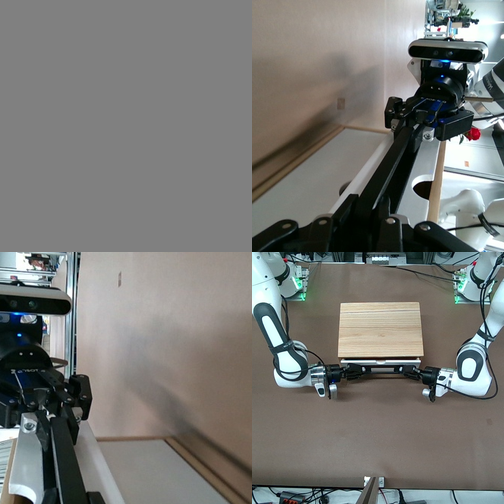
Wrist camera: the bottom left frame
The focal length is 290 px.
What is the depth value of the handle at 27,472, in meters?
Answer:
0.204 m
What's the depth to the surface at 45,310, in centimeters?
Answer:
31.0 cm
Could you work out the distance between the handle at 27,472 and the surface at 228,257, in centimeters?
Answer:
26.8 cm
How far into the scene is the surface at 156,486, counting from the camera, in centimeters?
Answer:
27.6 cm
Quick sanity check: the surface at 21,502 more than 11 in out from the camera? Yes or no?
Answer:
no
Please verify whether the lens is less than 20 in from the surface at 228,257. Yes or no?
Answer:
yes
